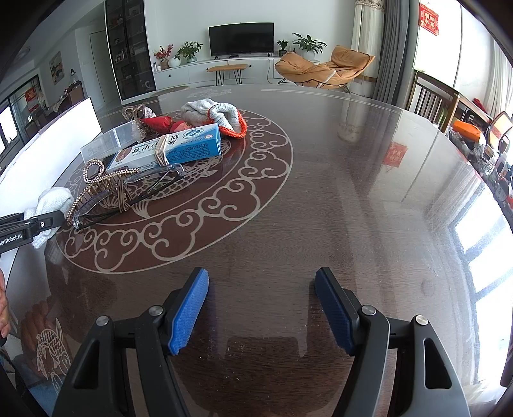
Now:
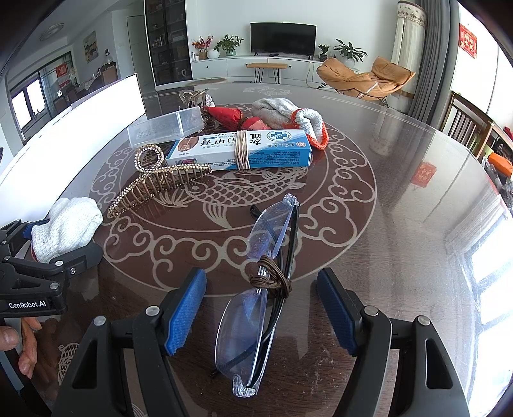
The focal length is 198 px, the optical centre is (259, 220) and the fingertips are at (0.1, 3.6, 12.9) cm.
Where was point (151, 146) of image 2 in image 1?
[94, 161]
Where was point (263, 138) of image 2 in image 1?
[179, 138]
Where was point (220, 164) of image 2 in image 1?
[146, 167]
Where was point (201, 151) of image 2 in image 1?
[131, 158]
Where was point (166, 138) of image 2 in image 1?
[109, 152]
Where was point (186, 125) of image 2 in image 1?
[123, 138]
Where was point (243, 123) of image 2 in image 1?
[170, 128]
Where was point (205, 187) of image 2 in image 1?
[136, 188]
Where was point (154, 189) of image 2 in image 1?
[98, 195]
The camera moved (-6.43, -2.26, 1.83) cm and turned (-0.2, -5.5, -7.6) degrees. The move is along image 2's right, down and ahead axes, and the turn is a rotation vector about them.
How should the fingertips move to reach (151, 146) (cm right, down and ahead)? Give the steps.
Same point in image 1: (94, 161)
Lens distortion: too large to triangulate
Estimated depth ≈ 17.8 cm
Right of the camera ≈ -11.6 cm
Down from the camera ≈ -7.8 cm
Offset = (right, down, depth) - fingertips = (-11.6, -7.8, 17.8) - (0.1, 3.6, 12.9) = (-11.7, -11.4, 4.9) cm
Between the fingers? no
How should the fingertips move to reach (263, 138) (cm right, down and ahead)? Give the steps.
Same point in image 1: (179, 138)
Lens distortion: too large to triangulate
Estimated depth ≈ 19.4 cm
Right of the camera ≈ 0.4 cm
Down from the camera ≈ -8.5 cm
Offset = (right, down, depth) - fingertips = (0.4, -8.5, 19.4) - (0.1, 3.6, 12.9) = (0.3, -12.1, 6.5) cm
Between the fingers? no
